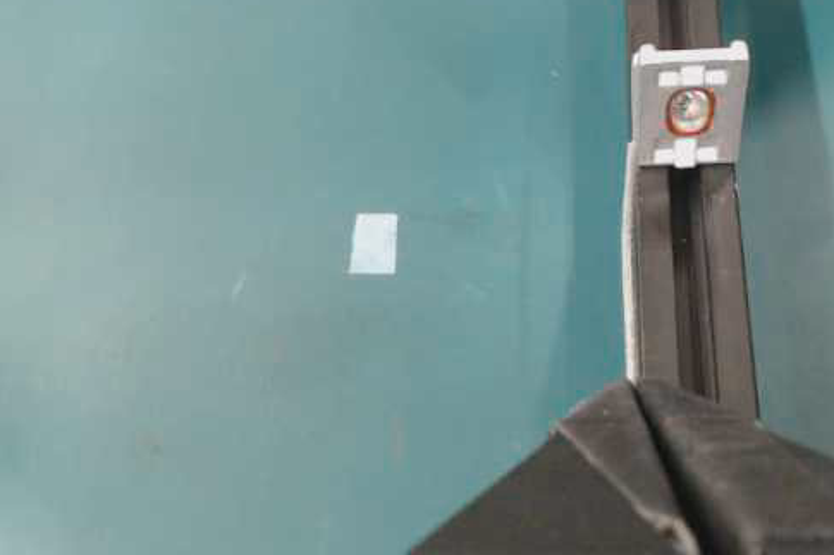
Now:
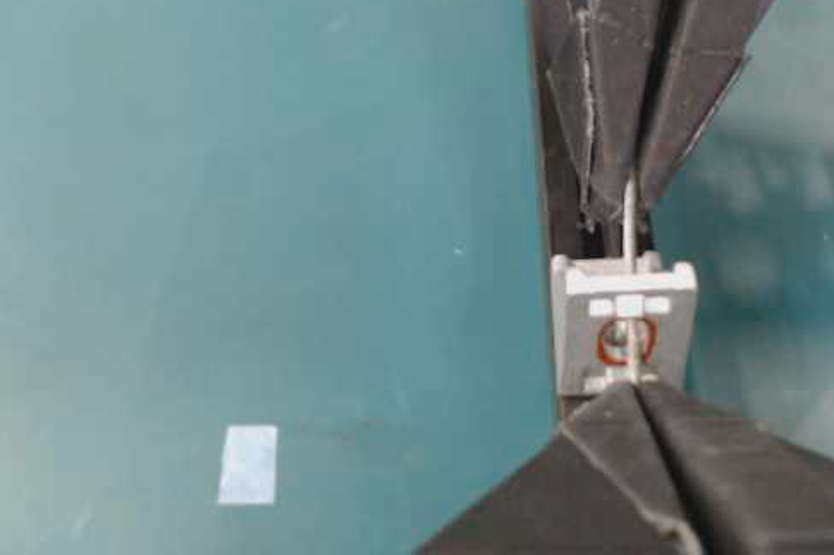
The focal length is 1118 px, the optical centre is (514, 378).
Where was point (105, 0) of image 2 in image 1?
out of view
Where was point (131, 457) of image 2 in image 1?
[277, 237]
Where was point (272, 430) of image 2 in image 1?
[393, 216]
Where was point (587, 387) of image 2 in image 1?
[657, 158]
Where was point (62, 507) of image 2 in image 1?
[221, 274]
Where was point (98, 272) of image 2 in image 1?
[247, 88]
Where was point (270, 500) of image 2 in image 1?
[393, 272]
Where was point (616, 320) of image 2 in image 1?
[682, 90]
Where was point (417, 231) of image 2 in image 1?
[522, 55]
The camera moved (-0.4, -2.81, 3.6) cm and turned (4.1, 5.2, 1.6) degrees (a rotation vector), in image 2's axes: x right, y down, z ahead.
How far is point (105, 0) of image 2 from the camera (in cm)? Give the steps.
In image 1: out of view, so can't triangulate
Depth by eye ≈ 30.6 cm
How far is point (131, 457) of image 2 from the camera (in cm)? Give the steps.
In image 1: (277, 237)
Lens distortion: small
Corrected for the turn = (277, 237) rotated by (-4.1, -5.2, -1.6) degrees = (168, 324)
Disparity in y = 324 - 457 = -133 px
Pixels from centre = 324 - 378 = -54 px
Depth = (focal length * move down - pixels from centre * move ahead) / disparity = (1118 * (-2.81) - (-54) * 3.6) / (-133) = (-3141.58 - (-194.4)) / (-133) = -2947.18 / (-133) = 22.2 cm
